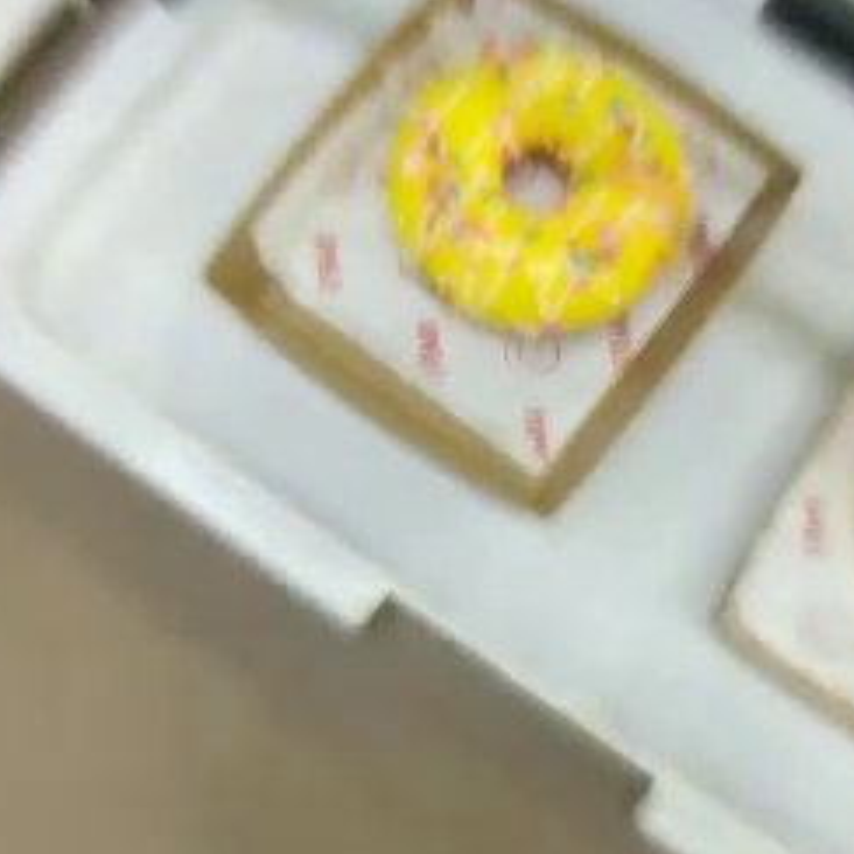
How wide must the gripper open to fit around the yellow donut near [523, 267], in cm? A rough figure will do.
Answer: Just about 9 centimetres.
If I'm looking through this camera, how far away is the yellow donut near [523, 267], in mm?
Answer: 360 millimetres, roughly.
